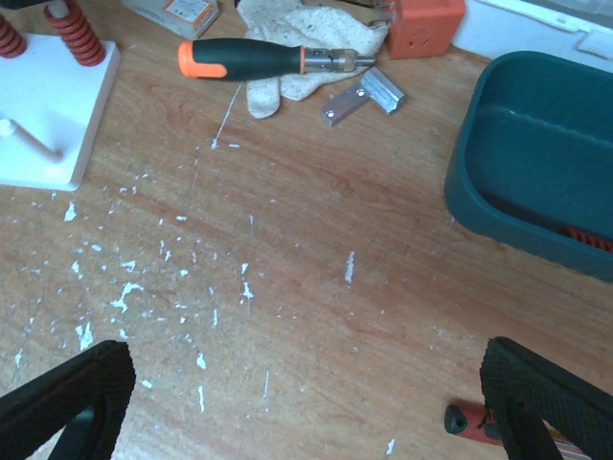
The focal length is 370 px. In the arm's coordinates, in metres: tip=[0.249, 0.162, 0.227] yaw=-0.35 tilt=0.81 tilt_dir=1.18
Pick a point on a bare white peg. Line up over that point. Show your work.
Bare white peg: pixel (15, 129)
Spot straight below the gripper: (299, 359)
Gap right in the image: about -0.216 m
Gap up in the image: about 0.161 m
Image right, in the arm's axes = (cos(yaw), sin(yaw)) = (cos(-0.35), sin(-0.35)) = (0.939, -0.343)
Image up, in the arm's axes = (-sin(yaw), cos(yaw)) = (0.343, 0.939)
Move = gap right * image right + gap up * image up = -0.216 * (0.939, -0.343) + 0.161 * (0.343, 0.939) = (-0.148, 0.225) m
Goal = tip + move = (0.249, 0.162) + (-0.148, 0.225) = (0.101, 0.387) m
Length of the move = sqrt((-0.148)^2 + 0.225^2) = 0.269 m
Lined up already (within 0.02 m)? 0.269 >= 0.02, so no
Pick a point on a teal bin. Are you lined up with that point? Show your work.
Teal bin: pixel (529, 182)
Spot straight below the gripper: (299, 359)
Gap right in the image: about 0.214 m
Gap up in the image: about 0.157 m
Image right, in the arm's axes = (cos(yaw), sin(yaw)) = (cos(-0.35), sin(-0.35)) = (0.939, -0.343)
Image up, in the arm's axes = (-sin(yaw), cos(yaw)) = (0.343, 0.939)
Move = gap right * image right + gap up * image up = 0.214 * (0.939, -0.343) + 0.157 * (0.343, 0.939) = (0.255, 0.074) m
Goal = tip + move = (0.249, 0.162) + (0.255, 0.074) = (0.504, 0.236) m
Length of the move = sqrt(0.255^2 + 0.074^2) = 0.266 m
Lined up (within 0.02 m)? 0.266 >= 0.02, so no
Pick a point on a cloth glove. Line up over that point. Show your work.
Cloth glove: pixel (288, 23)
Spot straight below the gripper: (299, 359)
Gap right in the image: about -0.015 m
Gap up in the image: about 0.334 m
Image right, in the arm's axes = (cos(yaw), sin(yaw)) = (cos(-0.35), sin(-0.35)) = (0.939, -0.343)
Image up, in the arm's axes = (-sin(yaw), cos(yaw)) = (0.343, 0.939)
Move = gap right * image right + gap up * image up = -0.015 * (0.939, -0.343) + 0.334 * (0.343, 0.939) = (0.100, 0.319) m
Goal = tip + move = (0.249, 0.162) + (0.100, 0.319) = (0.349, 0.481) m
Length of the move = sqrt(0.100^2 + 0.319^2) = 0.334 m
Lined up already (within 0.02 m)? 0.334 >= 0.02, so no
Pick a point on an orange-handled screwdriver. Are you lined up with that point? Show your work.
Orange-handled screwdriver: pixel (233, 59)
Spot straight below the gripper: (299, 359)
Gap right in the image: about -0.064 m
Gap up in the image: about 0.260 m
Image right, in the arm's axes = (cos(yaw), sin(yaw)) = (cos(-0.35), sin(-0.35)) = (0.939, -0.343)
Image up, in the arm's axes = (-sin(yaw), cos(yaw)) = (0.343, 0.939)
Move = gap right * image right + gap up * image up = -0.064 * (0.939, -0.343) + 0.260 * (0.343, 0.939) = (0.029, 0.266) m
Goal = tip + move = (0.249, 0.162) + (0.029, 0.266) = (0.278, 0.428) m
Length of the move = sqrt(0.029^2 + 0.266^2) = 0.268 m
Lined up (within 0.02 m)? 0.268 >= 0.02, so no
